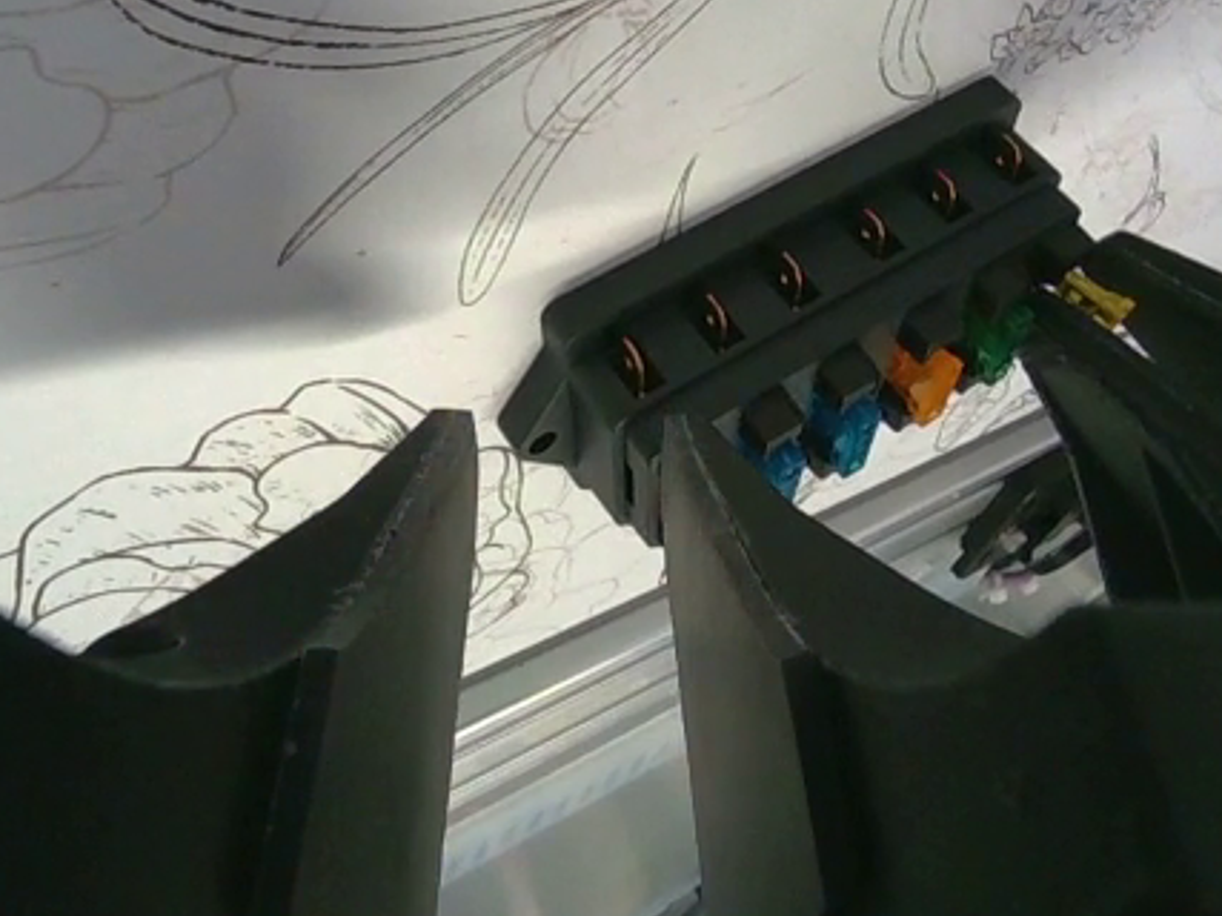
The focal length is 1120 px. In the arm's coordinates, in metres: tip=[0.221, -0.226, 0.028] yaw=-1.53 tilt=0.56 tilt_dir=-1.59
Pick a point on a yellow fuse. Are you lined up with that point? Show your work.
Yellow fuse: at (1083, 293)
Where the gripper would land: (450, 316)
Error right in the image ≈ 0.103 m
Error up in the image ≈ -0.025 m, after correcting for the viewing angle (in raw pixels, the point is above the landing spot)
Image right, in the arm's axes = (cos(yaw), sin(yaw)) = (cos(-1.53), sin(-1.53)) = (0.041, -0.999)
Image up, in the arm's axes = (-sin(yaw), cos(yaw)) = (0.999, 0.041)
Move = error right · image right + error up · image up = 0.103 · (0.041, -0.999) + (-0.025) · (0.999, 0.041) = (-0.021, -0.104) m
Goal = tip + move = (0.221, -0.226) + (-0.021, -0.104) = (0.200, -0.330) m
Length of the move = √((-0.021)² + (-0.104)²) = 0.106 m
Lined up (within 0.02 m)? 0.106 ≥ 0.02, so no
